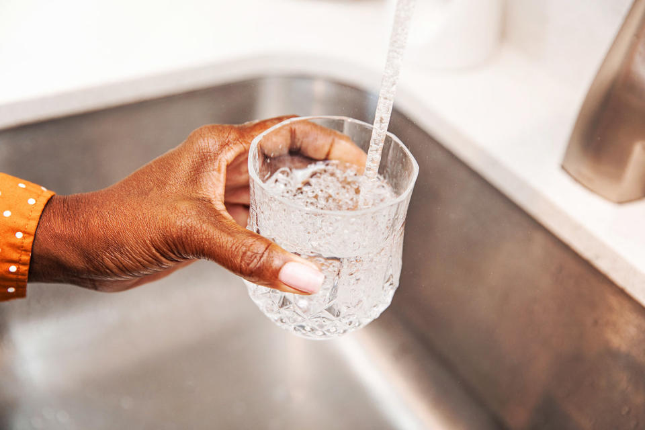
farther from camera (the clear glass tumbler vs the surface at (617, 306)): The surface at (617, 306).
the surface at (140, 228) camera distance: 48 cm.
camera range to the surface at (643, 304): 48 cm.
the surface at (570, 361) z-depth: 54 cm.
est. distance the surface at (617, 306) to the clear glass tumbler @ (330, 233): 19 cm.
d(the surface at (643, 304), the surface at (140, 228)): 28 cm.
